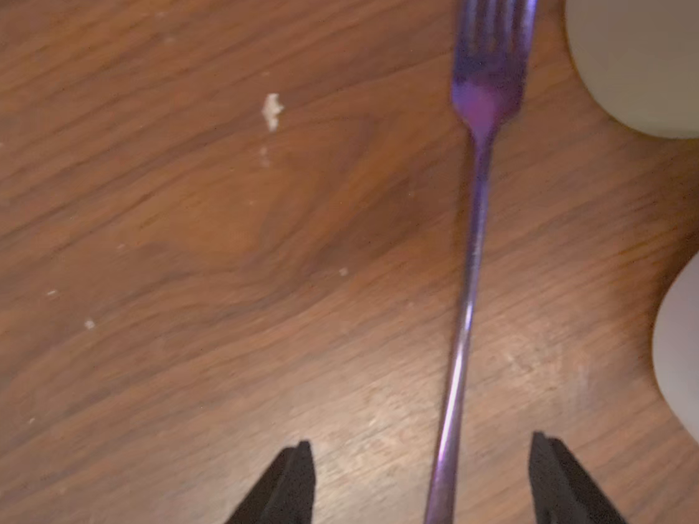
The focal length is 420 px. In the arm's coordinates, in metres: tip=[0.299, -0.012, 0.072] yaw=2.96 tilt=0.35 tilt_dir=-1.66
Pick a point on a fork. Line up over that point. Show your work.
Fork: pixel (494, 32)
Going straight down, the gripper lands at: (410, 360)
Error right in the image ~ 0.026 m
Error up in the image ~ 0.104 m
Image right, in the arm's axes = (cos(yaw), sin(yaw)) = (cos(2.96), sin(2.96)) = (-0.984, 0.181)
Image up, in the arm's axes = (-sin(yaw), cos(yaw)) = (-0.181, -0.984)
Move = error right * image right + error up * image up = 0.026 * (-0.984, 0.181) + 0.104 * (-0.181, -0.984) = (-0.044, -0.098) m
New position = tip + move = (0.299, -0.012) + (-0.044, -0.098) = (0.255, -0.110) m
Length of the move = sqrt((-0.044)**2 + (-0.098)**2) = 0.107 m
Lined up already (within 0.02 m)? 0.107 >= 0.02, so no
